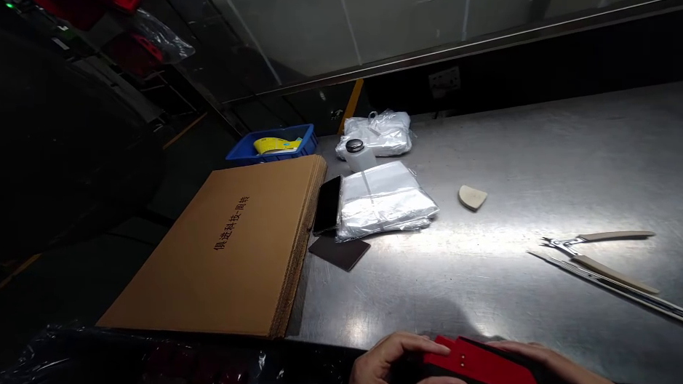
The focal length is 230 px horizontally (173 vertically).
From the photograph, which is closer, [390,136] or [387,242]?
[387,242]

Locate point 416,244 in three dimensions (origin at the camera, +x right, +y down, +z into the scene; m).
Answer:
(0.131, 0.120, 0.388)

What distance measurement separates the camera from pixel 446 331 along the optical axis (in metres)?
0.283

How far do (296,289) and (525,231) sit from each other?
1.308 feet

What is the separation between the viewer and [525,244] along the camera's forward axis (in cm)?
34.1

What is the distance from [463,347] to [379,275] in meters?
0.178

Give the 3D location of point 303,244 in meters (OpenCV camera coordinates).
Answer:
(-0.074, 0.134, 0.432)

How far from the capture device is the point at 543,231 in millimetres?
347

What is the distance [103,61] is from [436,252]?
3.694 metres

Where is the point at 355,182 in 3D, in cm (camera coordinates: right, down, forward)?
(3.1, -2.6, 50.0)

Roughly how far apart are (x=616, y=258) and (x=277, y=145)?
77.2 cm

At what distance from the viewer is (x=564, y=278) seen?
293 mm

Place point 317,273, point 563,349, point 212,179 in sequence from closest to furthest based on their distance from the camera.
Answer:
point 563,349
point 317,273
point 212,179

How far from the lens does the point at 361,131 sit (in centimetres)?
61.2

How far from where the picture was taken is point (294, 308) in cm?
36.4

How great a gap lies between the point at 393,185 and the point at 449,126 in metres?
0.309

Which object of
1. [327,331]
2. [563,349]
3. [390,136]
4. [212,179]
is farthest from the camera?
[212,179]

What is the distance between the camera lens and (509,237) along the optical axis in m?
0.353

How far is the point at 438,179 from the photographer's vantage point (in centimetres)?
48.3

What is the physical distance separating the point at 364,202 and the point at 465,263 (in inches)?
8.60

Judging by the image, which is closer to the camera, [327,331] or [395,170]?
[327,331]

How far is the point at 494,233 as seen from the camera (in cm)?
36.4

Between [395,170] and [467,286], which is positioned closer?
[467,286]
